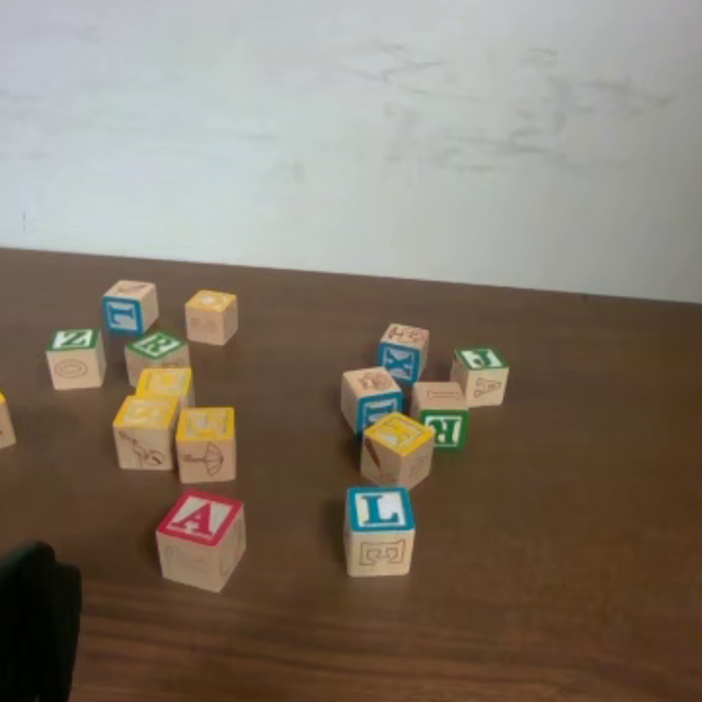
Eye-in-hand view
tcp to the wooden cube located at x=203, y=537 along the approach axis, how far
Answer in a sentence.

In the pointing direction, the distance still to close between the jaws and the wooden cube located at x=203, y=537 is 5.8 inches.

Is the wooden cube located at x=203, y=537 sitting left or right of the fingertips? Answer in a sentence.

Relative to the gripper, the wooden cube located at x=203, y=537 is on the left.

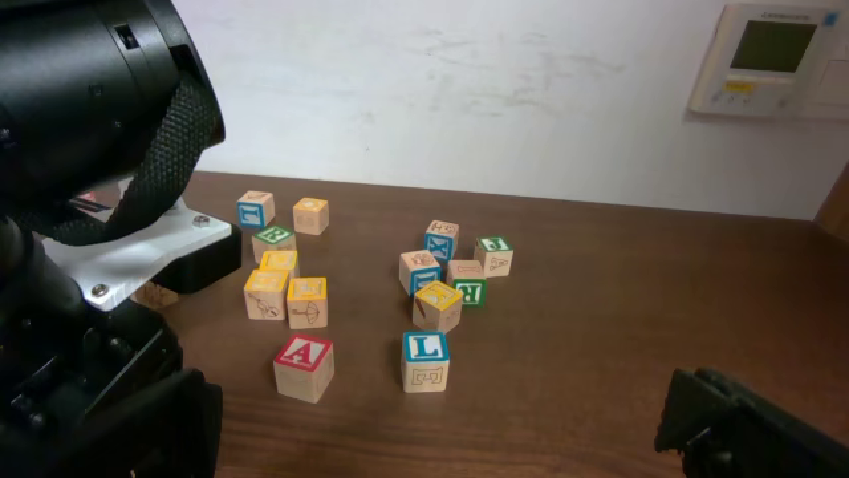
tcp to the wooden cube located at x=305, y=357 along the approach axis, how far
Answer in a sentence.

In the pointing direction, the distance still to close between the jaws and the wooden cube located at x=305, y=357 is 6.1 inches.

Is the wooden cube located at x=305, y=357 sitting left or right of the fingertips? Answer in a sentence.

Relative to the gripper, the wooden cube located at x=305, y=357 is on the left.

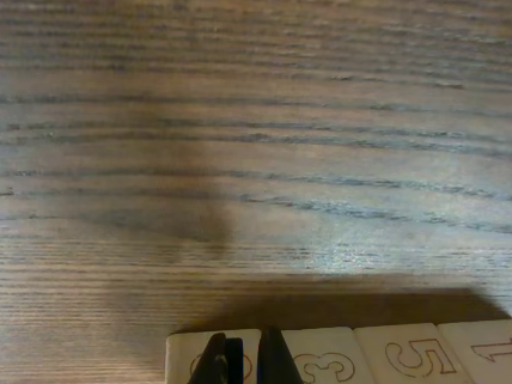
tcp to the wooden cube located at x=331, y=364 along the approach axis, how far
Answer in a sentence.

In the pointing direction, the distance still to close between the jaws and the wooden cube located at x=331, y=364 is 0.5 inches.

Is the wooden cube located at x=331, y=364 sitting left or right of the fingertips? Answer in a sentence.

Relative to the gripper, the wooden cube located at x=331, y=364 is on the right.

